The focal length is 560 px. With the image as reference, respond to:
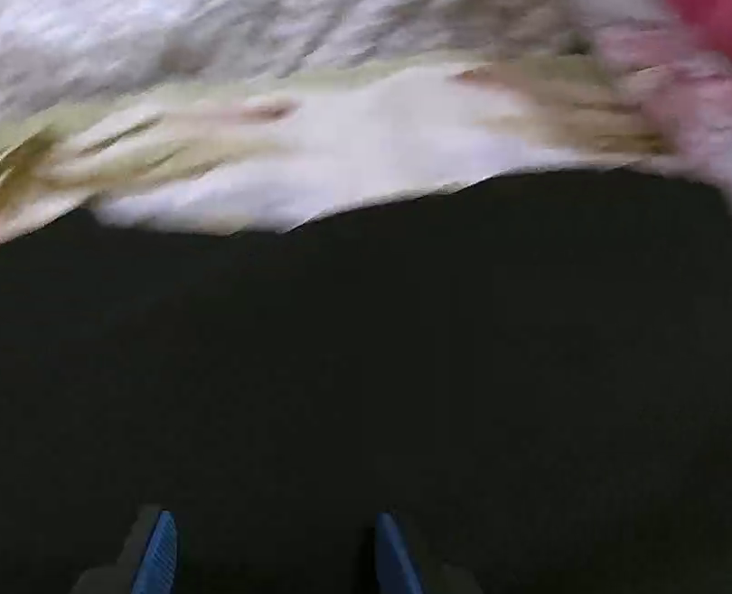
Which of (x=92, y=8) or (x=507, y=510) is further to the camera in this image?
(x=92, y=8)

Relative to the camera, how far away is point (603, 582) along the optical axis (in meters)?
0.123

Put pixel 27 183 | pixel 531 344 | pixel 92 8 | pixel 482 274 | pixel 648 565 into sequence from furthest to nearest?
pixel 92 8
pixel 27 183
pixel 482 274
pixel 531 344
pixel 648 565

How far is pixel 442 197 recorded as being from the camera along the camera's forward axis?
222mm

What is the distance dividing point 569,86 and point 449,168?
213 millimetres

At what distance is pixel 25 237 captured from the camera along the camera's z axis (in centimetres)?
24.9

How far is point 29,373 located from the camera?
0.175 m

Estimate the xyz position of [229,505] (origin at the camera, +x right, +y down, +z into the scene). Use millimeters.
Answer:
(-37, 57, 141)

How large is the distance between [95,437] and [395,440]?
0.094 metres

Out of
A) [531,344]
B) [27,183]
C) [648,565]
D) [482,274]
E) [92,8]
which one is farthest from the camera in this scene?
[92,8]

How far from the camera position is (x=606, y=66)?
1.400ft

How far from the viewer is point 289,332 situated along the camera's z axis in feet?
0.589

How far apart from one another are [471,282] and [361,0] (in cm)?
39.7

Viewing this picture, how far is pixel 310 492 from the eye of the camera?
5.63 inches

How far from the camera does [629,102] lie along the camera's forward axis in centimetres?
37.7

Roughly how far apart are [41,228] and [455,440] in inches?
9.12

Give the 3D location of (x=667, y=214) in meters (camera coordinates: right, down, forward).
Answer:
(0.123, -0.037, 0.202)

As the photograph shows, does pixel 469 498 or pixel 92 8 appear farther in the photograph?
pixel 92 8

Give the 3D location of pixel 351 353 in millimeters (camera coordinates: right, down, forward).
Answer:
(-4, 17, 173)

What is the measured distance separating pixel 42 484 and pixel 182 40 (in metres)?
0.448

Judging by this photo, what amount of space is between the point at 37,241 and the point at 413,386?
20.2 cm

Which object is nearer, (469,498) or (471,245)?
(469,498)

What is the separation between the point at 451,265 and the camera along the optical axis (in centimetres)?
19.4
